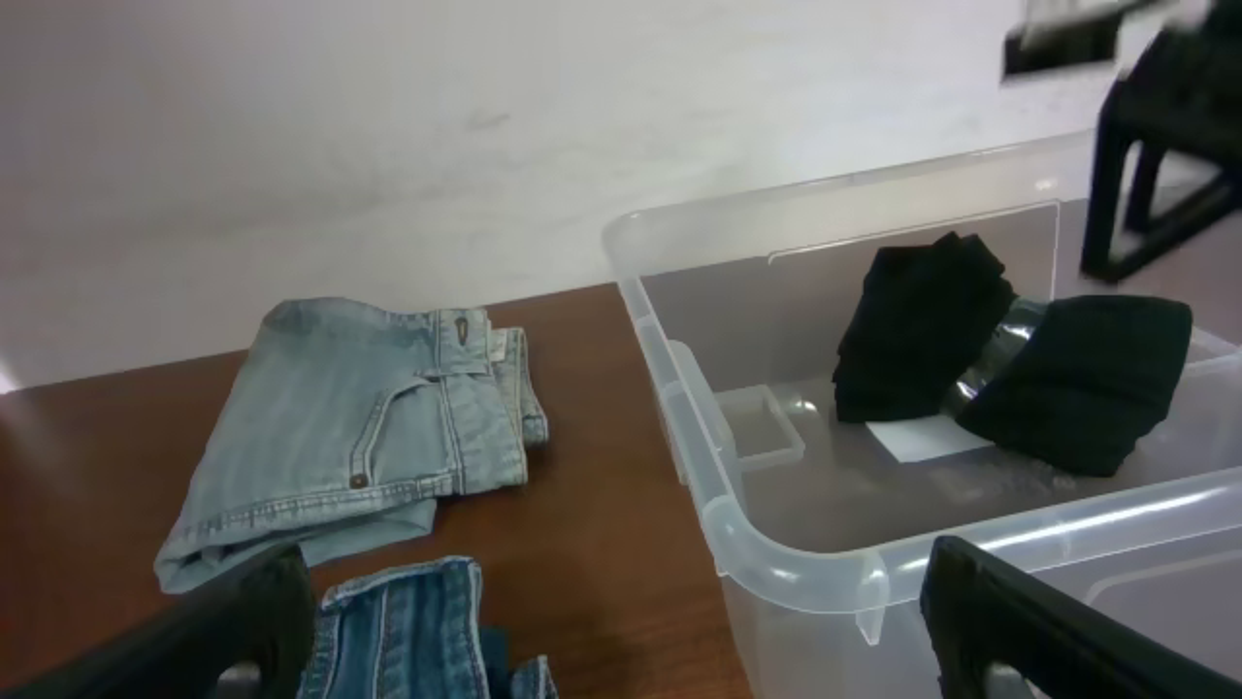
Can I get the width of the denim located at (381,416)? About 0.201 m
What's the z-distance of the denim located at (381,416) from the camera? About 0.394 m
